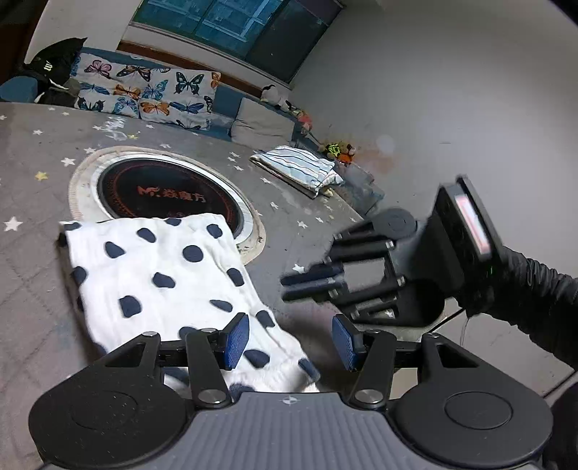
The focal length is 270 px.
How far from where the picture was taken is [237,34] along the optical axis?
217.2cm

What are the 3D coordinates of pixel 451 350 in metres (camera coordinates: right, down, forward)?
(0.054, 0.033, 0.076)

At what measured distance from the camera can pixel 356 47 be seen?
7.321 feet

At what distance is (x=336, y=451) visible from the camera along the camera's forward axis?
4.1cm

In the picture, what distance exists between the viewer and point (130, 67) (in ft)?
4.122

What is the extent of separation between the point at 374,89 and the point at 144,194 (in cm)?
252.0

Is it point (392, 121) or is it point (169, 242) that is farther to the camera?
point (392, 121)

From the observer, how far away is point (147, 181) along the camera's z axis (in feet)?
1.208

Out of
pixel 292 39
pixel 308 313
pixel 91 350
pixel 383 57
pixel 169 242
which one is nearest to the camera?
pixel 91 350

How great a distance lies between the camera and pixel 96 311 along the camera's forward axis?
0.484ft

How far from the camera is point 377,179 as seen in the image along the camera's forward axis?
215.4 centimetres

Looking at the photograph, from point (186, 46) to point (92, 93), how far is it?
1215 mm

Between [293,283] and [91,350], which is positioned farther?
[293,283]

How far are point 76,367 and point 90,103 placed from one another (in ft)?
5.771

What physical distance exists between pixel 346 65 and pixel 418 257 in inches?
115.66

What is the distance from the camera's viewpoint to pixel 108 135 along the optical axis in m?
0.398

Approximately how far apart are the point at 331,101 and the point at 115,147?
261.9 centimetres

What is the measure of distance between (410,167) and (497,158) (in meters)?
0.734

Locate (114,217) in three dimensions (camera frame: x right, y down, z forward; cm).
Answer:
(-21.4, -4.5, 27.3)

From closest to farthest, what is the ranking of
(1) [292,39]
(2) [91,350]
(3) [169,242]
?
(2) [91,350] < (3) [169,242] < (1) [292,39]

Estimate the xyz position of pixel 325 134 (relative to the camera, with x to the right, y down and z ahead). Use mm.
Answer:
(340, -1213, 2532)

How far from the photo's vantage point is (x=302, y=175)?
695mm

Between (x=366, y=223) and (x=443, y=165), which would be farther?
(x=443, y=165)
